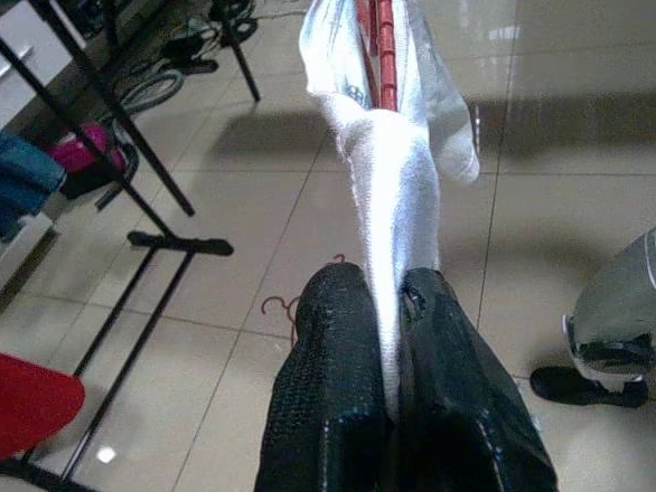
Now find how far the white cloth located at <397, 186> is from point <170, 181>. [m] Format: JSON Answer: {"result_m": 1.283}
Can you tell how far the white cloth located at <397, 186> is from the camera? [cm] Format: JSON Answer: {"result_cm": 8.5}
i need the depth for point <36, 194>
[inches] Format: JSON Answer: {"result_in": 32.6}
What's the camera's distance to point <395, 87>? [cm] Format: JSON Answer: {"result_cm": 11.8}
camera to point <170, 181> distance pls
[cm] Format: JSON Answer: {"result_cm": 127.5}
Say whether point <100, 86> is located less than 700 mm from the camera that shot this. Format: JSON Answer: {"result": false}
